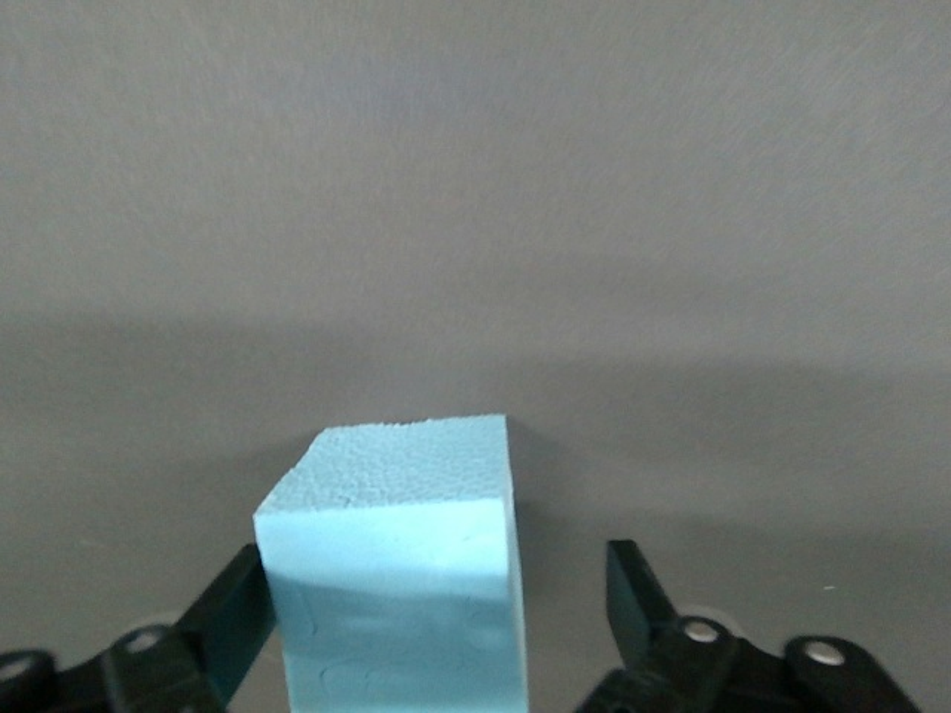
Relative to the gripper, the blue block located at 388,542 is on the left.
